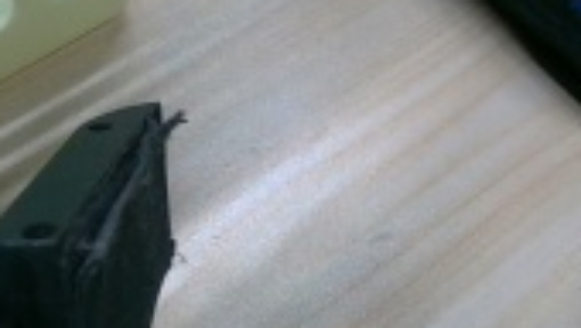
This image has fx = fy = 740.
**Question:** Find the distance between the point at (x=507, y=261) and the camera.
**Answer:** 5.4 inches

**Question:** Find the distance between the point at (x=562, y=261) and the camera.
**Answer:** 5.5 inches

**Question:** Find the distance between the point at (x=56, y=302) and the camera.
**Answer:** 2.6 inches

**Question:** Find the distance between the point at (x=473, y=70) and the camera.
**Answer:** 6.2 inches

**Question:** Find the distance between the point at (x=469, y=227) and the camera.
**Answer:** 5.5 inches

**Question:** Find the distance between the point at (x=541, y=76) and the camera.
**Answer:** 6.2 inches

